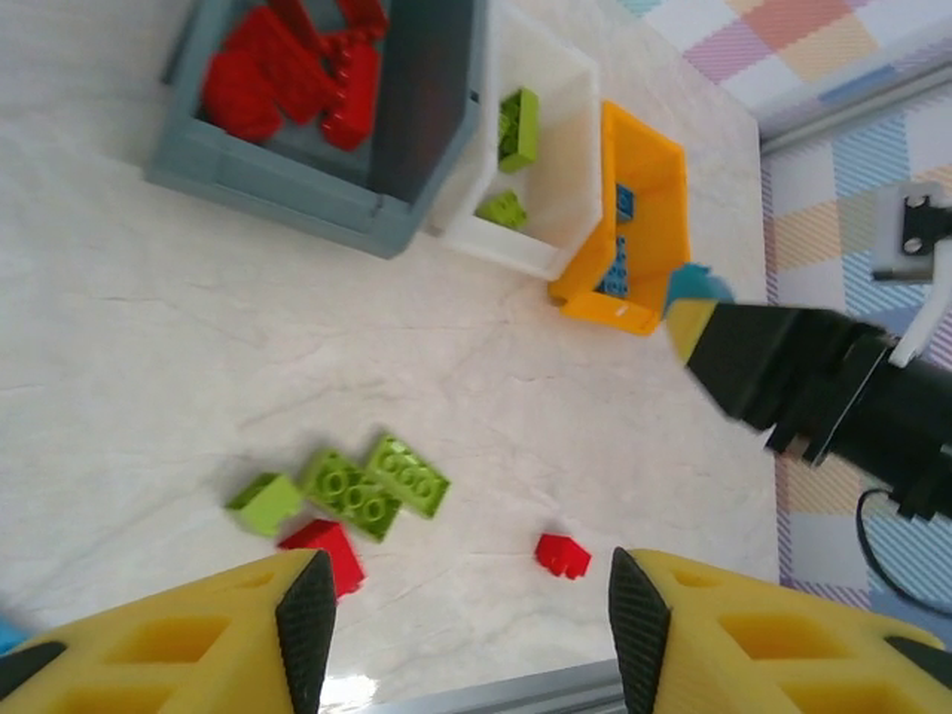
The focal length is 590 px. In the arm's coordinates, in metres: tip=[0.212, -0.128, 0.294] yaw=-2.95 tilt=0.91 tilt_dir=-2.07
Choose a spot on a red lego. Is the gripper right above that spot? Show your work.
Red lego: pixel (560, 554)
Where the gripper would land: (130, 509)
Offset right in the image ≈ 0.299 m
Offset up in the image ≈ -0.044 m
Image right, in the arm's axes = (cos(yaw), sin(yaw)) = (cos(-2.95), sin(-2.95)) = (-0.982, -0.190)
Image up, in the arm's axes = (-sin(yaw), cos(yaw)) = (0.190, -0.982)
Move = offset right × image right + offset up × image up = 0.299 × (-0.982, -0.190) + (-0.044) × (0.190, -0.982) = (-0.302, -0.014) m
Goal = tip + move = (0.212, -0.128) + (-0.302, -0.014) = (-0.090, -0.142) m
Length of the move = √((-0.302)² + (-0.014)²) = 0.302 m
Lined up (within 0.02 m)? 0.302 ≥ 0.02, so no
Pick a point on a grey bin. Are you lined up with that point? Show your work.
Grey bin: pixel (365, 200)
Where the gripper would land: (130, 509)
Offset right in the image ≈ 0.097 m
Offset up in the image ≈ 0.179 m
Image right, in the arm's axes = (cos(yaw), sin(yaw)) = (cos(-2.95), sin(-2.95)) = (-0.982, -0.190)
Image up, in the arm's axes = (-sin(yaw), cos(yaw)) = (0.190, -0.982)
Move = offset right × image right + offset up × image up = 0.097 × (-0.982, -0.190) + 0.179 × (0.190, -0.982) = (-0.061, -0.194) m
Goal = tip + move = (0.212, -0.128) + (-0.061, -0.194) = (0.151, -0.322) m
Length of the move = √((-0.061)² + (-0.194)²) = 0.203 m
Lined up (within 0.02 m)? 0.203 ≥ 0.02, so no
